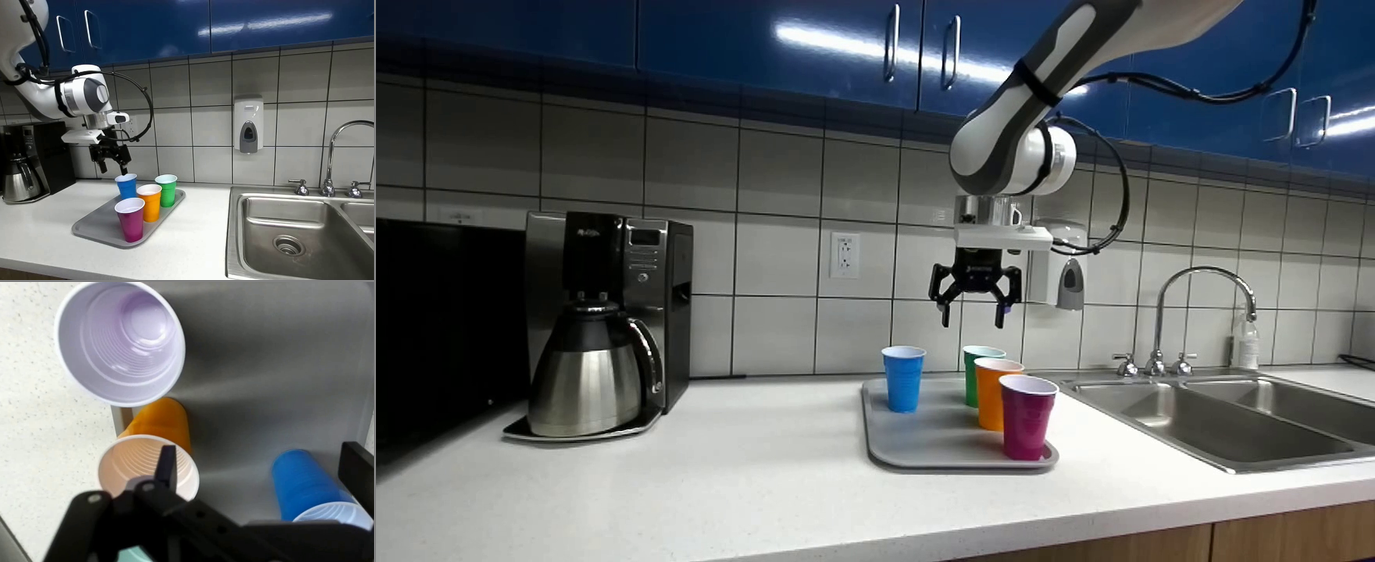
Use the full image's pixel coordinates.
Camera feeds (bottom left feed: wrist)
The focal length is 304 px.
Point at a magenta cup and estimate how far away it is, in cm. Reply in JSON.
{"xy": [119, 342], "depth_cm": 30.7}
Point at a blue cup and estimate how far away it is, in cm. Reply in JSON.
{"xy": [302, 483], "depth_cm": 32.8}
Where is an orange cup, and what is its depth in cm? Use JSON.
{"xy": [165, 418], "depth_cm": 30.4}
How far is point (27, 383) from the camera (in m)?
0.36
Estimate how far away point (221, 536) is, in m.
0.08
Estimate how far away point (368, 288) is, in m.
0.31
